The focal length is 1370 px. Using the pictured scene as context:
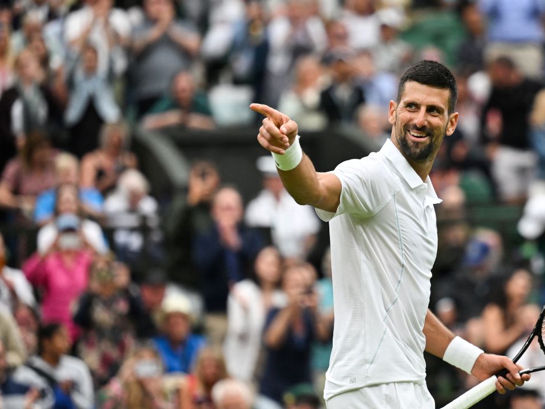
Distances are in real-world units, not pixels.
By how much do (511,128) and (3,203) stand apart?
17.3 feet

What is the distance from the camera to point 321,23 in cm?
1544

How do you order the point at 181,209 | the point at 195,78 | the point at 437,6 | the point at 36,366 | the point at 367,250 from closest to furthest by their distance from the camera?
the point at 367,250
the point at 36,366
the point at 181,209
the point at 195,78
the point at 437,6

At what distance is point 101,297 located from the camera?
10876mm

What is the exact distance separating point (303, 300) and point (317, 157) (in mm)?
3397

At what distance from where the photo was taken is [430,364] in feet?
36.2

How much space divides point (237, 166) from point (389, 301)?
9.13 meters

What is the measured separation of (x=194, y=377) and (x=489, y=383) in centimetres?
524

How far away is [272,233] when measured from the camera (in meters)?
12.4

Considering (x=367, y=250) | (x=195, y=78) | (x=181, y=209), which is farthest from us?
(x=195, y=78)

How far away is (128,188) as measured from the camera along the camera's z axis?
1252cm

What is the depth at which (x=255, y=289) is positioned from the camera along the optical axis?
11381 mm

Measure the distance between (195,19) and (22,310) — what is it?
5333mm

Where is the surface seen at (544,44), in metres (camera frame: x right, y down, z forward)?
(3.11, -1.82, 15.55)

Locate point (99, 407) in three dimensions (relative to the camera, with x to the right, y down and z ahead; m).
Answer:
(-1.29, 1.51, 10.24)

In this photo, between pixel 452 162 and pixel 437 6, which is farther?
pixel 437 6

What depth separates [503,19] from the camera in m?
15.4

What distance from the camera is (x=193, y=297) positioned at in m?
11.8

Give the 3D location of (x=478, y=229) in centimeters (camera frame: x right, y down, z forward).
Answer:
(187, 23, 1238)

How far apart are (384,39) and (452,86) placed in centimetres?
1057

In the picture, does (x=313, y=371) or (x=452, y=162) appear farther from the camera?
(x=452, y=162)

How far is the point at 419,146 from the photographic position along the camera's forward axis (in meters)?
5.26

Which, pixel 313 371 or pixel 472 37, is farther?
pixel 472 37
